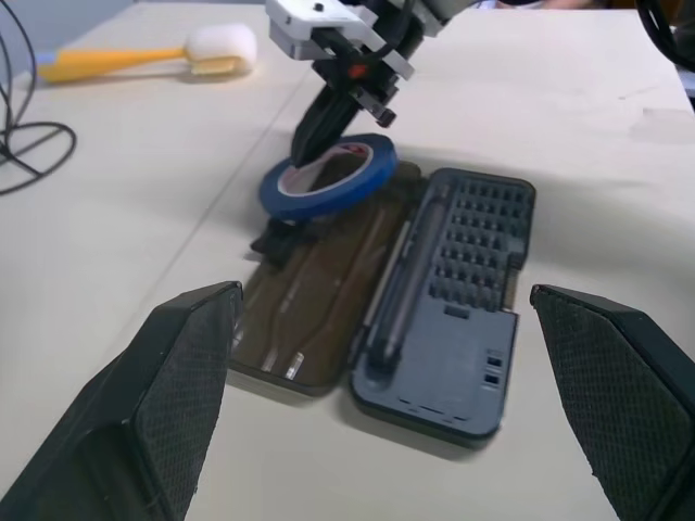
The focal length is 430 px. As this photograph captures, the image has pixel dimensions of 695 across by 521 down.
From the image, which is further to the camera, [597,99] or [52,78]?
[52,78]

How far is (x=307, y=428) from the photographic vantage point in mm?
230

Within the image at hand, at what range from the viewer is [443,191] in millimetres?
323

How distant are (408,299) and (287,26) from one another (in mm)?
183

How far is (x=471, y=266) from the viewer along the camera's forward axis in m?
0.276

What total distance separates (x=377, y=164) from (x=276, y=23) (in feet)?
0.381

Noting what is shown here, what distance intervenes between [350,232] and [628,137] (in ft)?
0.921

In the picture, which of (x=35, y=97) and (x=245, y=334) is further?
(x=35, y=97)

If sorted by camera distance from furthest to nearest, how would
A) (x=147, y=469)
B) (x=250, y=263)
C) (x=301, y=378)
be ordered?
(x=250, y=263)
(x=301, y=378)
(x=147, y=469)

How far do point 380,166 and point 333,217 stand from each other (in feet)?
0.169

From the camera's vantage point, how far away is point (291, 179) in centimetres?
35.1

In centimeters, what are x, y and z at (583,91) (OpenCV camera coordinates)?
(24.9, -18.0, 45.0)

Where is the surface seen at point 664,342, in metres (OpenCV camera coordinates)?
(0.051, 0.013, 0.069)

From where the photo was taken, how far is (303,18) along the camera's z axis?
0.847ft

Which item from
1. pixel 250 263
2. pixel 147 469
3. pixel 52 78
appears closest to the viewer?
pixel 147 469

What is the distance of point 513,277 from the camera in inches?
10.92

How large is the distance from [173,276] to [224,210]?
7.4 centimetres

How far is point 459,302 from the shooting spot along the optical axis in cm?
26.0

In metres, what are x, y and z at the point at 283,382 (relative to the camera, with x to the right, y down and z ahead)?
(-0.036, 0.068, 0.243)

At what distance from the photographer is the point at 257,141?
0.426 meters

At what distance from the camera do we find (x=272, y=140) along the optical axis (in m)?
0.425

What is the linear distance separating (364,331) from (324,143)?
6.40 inches

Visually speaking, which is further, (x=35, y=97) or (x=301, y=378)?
(x=35, y=97)
